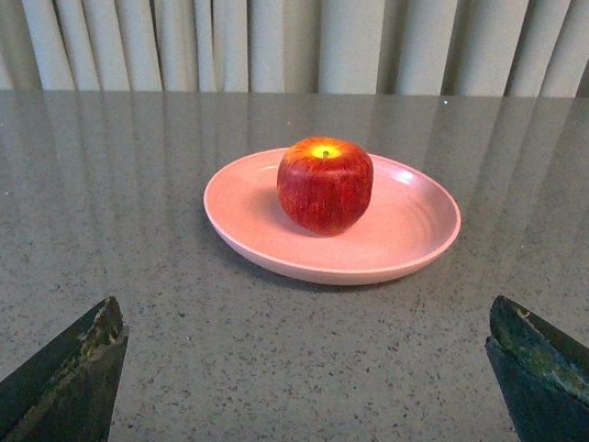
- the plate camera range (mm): 340
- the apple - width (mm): 67
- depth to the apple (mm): 300
